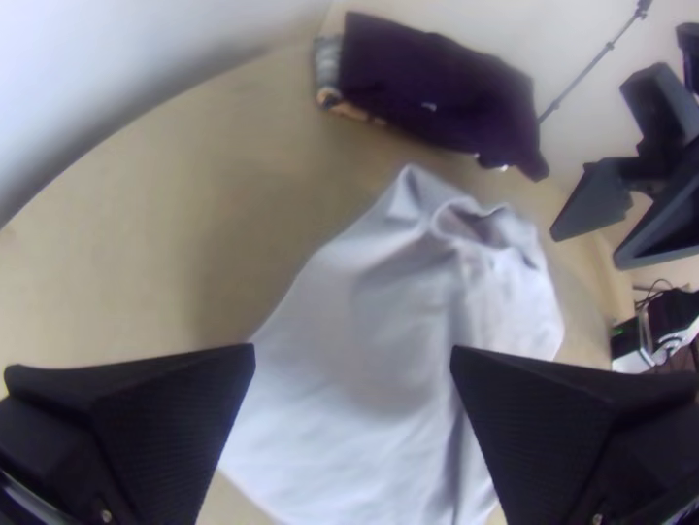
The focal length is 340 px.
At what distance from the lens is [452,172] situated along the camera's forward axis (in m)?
0.398

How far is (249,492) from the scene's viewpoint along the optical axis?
164 mm

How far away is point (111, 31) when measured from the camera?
0.916ft

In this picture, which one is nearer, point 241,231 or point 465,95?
point 241,231

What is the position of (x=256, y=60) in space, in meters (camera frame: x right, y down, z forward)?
(-0.123, -0.268, 0.376)

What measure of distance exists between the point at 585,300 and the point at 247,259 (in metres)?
0.450

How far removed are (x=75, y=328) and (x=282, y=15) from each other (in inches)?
29.45

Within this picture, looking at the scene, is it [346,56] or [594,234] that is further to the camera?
[594,234]

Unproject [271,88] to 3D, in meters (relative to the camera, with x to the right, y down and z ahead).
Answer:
(-0.093, -0.207, 0.354)

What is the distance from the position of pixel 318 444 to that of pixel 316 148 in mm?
270

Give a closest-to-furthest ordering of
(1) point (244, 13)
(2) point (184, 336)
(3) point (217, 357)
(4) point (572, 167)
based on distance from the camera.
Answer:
(3) point (217, 357) → (2) point (184, 336) → (1) point (244, 13) → (4) point (572, 167)

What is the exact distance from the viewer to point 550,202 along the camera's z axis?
0.485 m

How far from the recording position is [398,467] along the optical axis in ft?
0.634

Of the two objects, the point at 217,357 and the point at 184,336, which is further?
the point at 184,336

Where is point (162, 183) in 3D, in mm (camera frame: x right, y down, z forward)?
(-157, -67, 245)

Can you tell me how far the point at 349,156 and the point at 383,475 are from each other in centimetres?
29.6

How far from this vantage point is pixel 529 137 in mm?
390

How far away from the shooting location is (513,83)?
0.400m

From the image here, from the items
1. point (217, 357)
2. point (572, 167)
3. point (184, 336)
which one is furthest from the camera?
point (572, 167)

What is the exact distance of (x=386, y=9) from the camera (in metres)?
0.732

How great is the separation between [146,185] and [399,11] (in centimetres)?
86.1

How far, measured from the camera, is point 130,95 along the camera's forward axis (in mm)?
404

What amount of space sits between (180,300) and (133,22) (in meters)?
0.417
